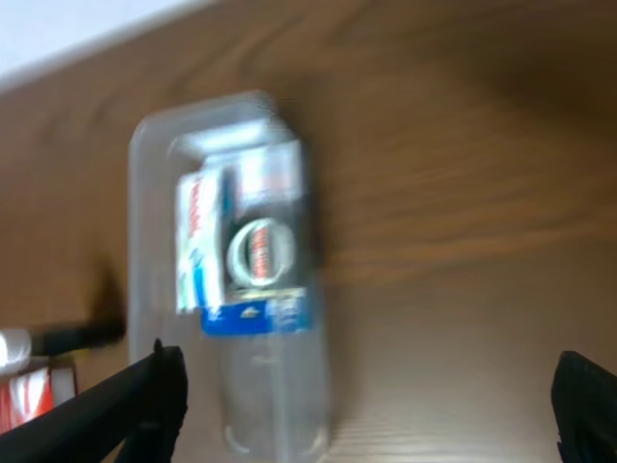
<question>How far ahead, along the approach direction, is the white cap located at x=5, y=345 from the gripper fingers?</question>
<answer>20.3 cm</answer>
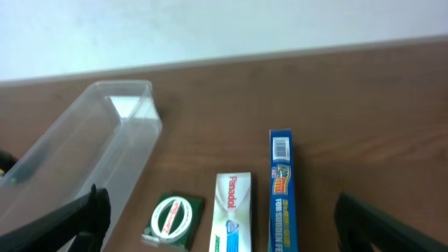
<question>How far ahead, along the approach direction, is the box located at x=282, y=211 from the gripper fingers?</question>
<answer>8.3 cm</answer>
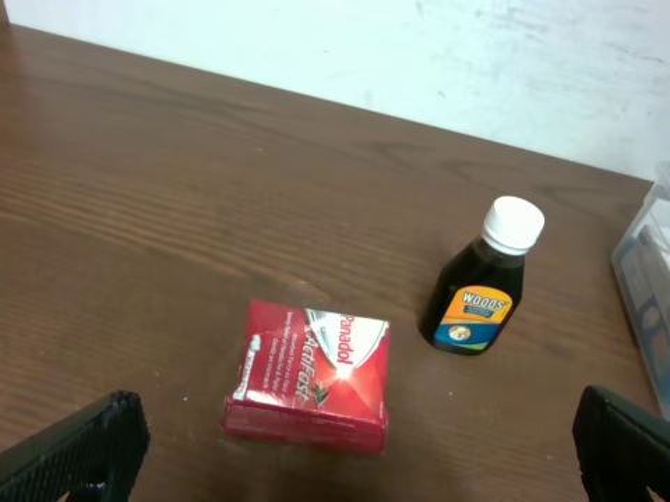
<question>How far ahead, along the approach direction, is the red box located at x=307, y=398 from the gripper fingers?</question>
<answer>10.4 cm</answer>
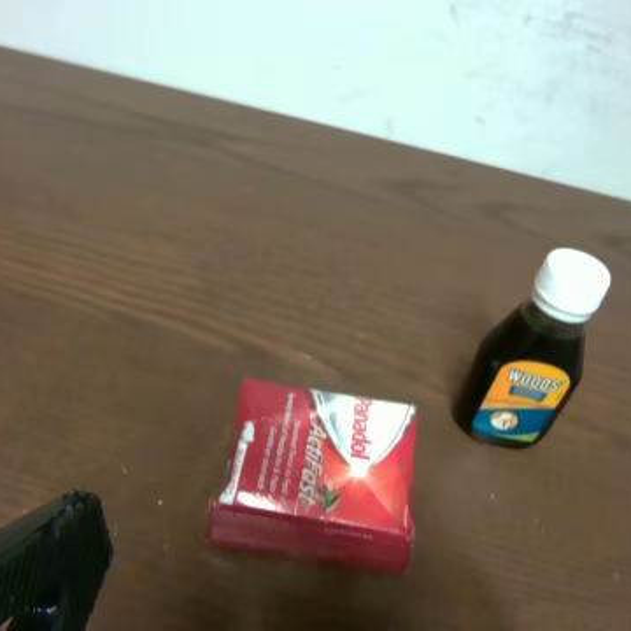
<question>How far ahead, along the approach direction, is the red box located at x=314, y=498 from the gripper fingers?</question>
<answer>10.5 cm</answer>
